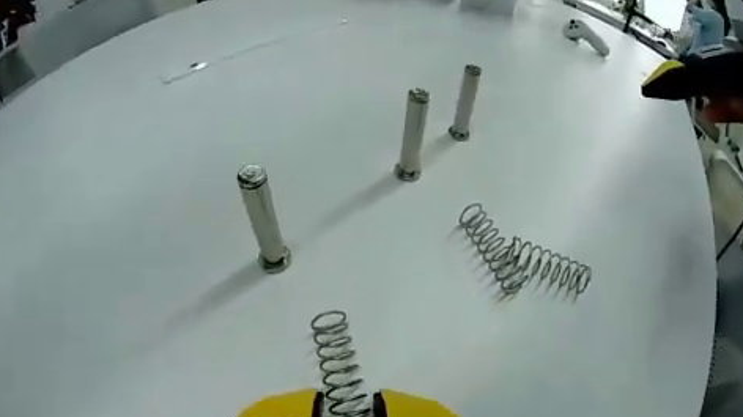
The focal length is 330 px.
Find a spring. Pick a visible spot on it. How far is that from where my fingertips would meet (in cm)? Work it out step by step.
Where the fingertips would meet: at (362, 394), depth ≈ 11.6 cm
Spring: at (339, 357), depth ≈ 13.8 cm
Forward = object depth − fingertip depth = 13.8 − 11.6 = 2.2 cm
Right of the fingertips ≈ -1.0 cm
Down from the fingertips ≈ -0.7 cm
Total distance = √(forward² + right² + down²) = √(2.2² + (-1.0)² + (-0.7)²) = 2.5 cm
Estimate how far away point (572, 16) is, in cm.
85.8
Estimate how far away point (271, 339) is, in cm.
14.3
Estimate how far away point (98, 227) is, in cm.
18.4
